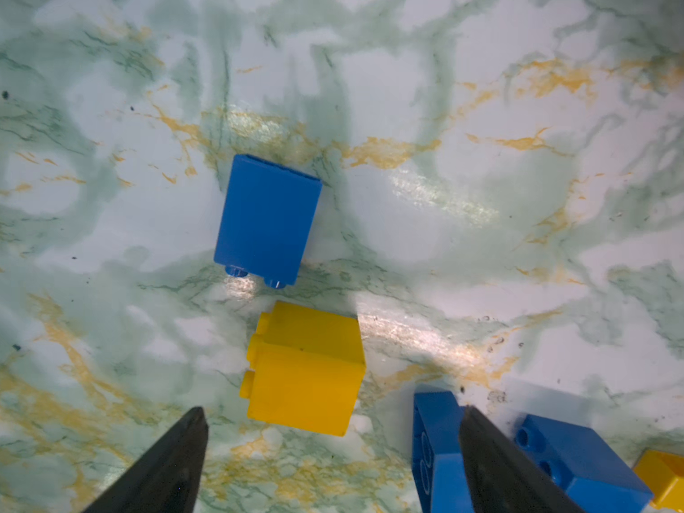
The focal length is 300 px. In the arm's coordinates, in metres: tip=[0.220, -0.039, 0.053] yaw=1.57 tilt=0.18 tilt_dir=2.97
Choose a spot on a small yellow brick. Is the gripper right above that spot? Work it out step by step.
Small yellow brick: at (681, 483)
Where the gripper would land: (326, 381)
Error right in the image ≈ 0.178 m
Error up in the image ≈ -0.074 m
Image right, in the arm's axes = (cos(yaw), sin(yaw)) = (cos(1.57), sin(1.57)) = (0.001, 1.000)
Image up, in the arm's axes = (-sin(yaw), cos(yaw)) = (-1.000, 0.001)
Move = error right · image right + error up · image up = 0.178 · (0.001, 1.000) + (-0.074) · (-1.000, 0.001) = (0.074, 0.178) m
New position = tip + move = (0.220, -0.039) + (0.074, 0.178) = (0.294, 0.139) m
Distance to move = √(0.074² + 0.178²) = 0.193 m
Lined up (within 0.02 m)? 0.193 ≥ 0.02, so no
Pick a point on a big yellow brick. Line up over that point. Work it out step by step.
Big yellow brick: at (304, 368)
Where the gripper would land: (326, 381)
Error right in the image ≈ -0.008 m
Error up in the image ≈ 0.005 m
Image right, in the arm's axes = (cos(yaw), sin(yaw)) = (cos(1.57), sin(1.57)) = (0.001, 1.000)
Image up, in the arm's axes = (-sin(yaw), cos(yaw)) = (-1.000, 0.001)
Move = error right · image right + error up · image up = -0.008 · (0.001, 1.000) + 0.005 · (-1.000, 0.001) = (-0.005, -0.008) m
New position = tip + move = (0.220, -0.039) + (-0.005, -0.008) = (0.215, -0.047) m
Distance to move = √((-0.005)² + (-0.008)²) = 0.009 m
Lined up before moving (within 0.02 m)? 0.009 < 0.02, so yes
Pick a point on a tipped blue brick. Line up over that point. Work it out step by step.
Tipped blue brick: at (267, 219)
Where the gripper would land: (326, 381)
Error right in the image ≈ -0.021 m
Error up in the image ≈ 0.055 m
Image right, in the arm's axes = (cos(yaw), sin(yaw)) = (cos(1.57), sin(1.57)) = (0.001, 1.000)
Image up, in the arm's axes = (-sin(yaw), cos(yaw)) = (-1.000, 0.001)
Move = error right · image right + error up · image up = -0.021 · (0.001, 1.000) + 0.055 · (-1.000, 0.001) = (-0.055, -0.021) m
New position = tip + move = (0.220, -0.039) + (-0.055, -0.021) = (0.165, -0.060) m
Distance to move = √((-0.055)² + (-0.021)²) = 0.059 m
Lined up before moving (within 0.02 m)? 0.059 ≥ 0.02, so no
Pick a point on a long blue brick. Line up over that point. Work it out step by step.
Long blue brick: at (436, 461)
Where the gripper would land: (326, 381)
Error right in the image ≈ 0.045 m
Error up in the image ≈ -0.038 m
Image right, in the arm's axes = (cos(yaw), sin(yaw)) = (cos(1.57), sin(1.57)) = (0.001, 1.000)
Image up, in the arm's axes = (-sin(yaw), cos(yaw)) = (-1.000, 0.001)
Move = error right · image right + error up · image up = 0.045 · (0.001, 1.000) + (-0.038) · (-1.000, 0.001) = (0.038, 0.045) m
New position = tip + move = (0.220, -0.039) + (0.038, 0.045) = (0.258, 0.006) m
Distance to move = √(0.038² + 0.045²) = 0.059 m
Lined up before moving (within 0.02 m)? 0.059 ≥ 0.02, so no
